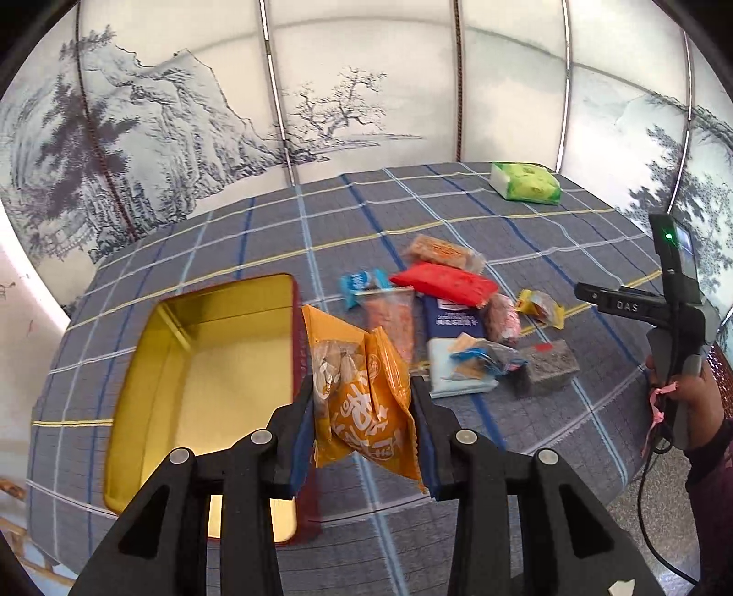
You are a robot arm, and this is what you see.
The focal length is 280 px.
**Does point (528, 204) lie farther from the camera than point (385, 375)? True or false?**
True

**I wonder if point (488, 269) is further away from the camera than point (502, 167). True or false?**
False

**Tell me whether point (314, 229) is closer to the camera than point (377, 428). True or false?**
False

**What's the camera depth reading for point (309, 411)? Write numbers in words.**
Ninety-two millimetres

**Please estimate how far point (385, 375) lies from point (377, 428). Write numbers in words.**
Twenty millimetres

